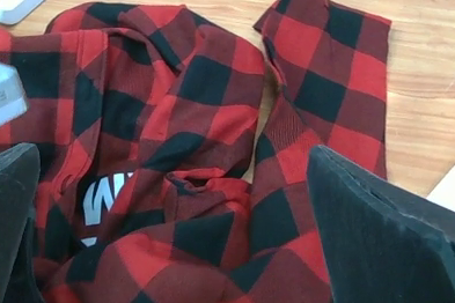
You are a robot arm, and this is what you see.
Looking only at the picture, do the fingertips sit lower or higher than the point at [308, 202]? higher
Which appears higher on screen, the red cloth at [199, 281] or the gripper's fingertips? the gripper's fingertips
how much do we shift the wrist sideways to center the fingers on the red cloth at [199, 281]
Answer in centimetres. right: 1.2
